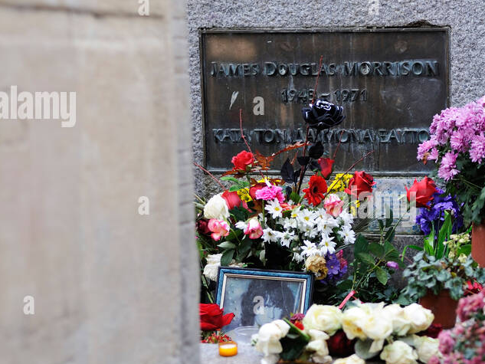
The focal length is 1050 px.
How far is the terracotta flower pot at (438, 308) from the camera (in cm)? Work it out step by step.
Edges: (418, 301), (458, 301)
True size: about 15.7 cm
Apparent size = 458 - 418 = 40 px
Depth = focal length * true size / apparent size = 1050 * 15.7 / 40 = 412.1 cm
